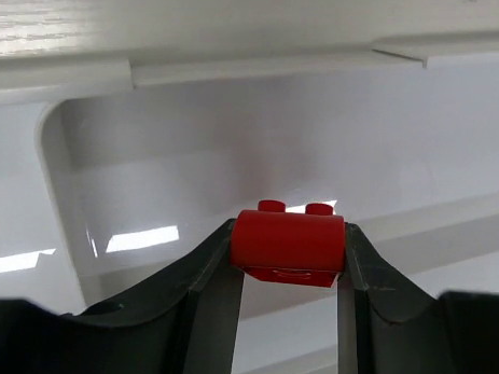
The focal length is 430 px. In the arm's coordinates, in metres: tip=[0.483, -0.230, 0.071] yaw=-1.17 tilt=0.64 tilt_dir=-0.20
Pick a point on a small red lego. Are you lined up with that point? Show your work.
Small red lego: pixel (287, 240)
Spot straight below the gripper: (283, 231)
Offset right in the picture ≈ -0.010 m
Offset up in the picture ≈ 0.013 m (measured in the arm's xy plane; from this camera angle, the point appears below the landing spot)
Picture right, in the arm's axes = (cos(yaw), sin(yaw)) = (cos(-1.17), sin(-1.17)) = (0.390, -0.921)
Picture up, in the arm's axes = (-sin(yaw), cos(yaw)) = (0.921, 0.390)
Move = offset right × picture right + offset up × picture up = -0.010 × (0.390, -0.921) + 0.013 × (0.921, 0.390) = (0.008, 0.014) m
New position = tip + move = (0.483, -0.230) + (0.008, 0.014) = (0.491, -0.216) m
Length of the move = √(0.008² + 0.014²) = 0.016 m
Lined up (within 0.02 m)? 0.016 < 0.02, so yes
